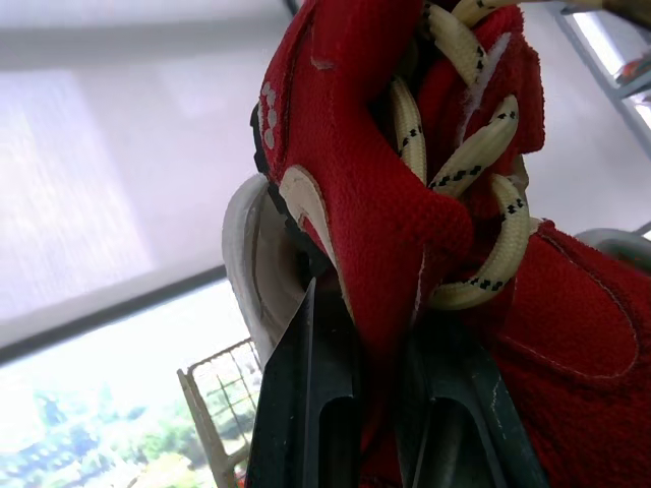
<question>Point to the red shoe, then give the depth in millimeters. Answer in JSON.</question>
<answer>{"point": [376, 202], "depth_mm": 60}</answer>
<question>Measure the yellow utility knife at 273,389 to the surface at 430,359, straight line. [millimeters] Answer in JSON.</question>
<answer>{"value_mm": null}</answer>
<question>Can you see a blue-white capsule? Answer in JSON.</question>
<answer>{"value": false}</answer>
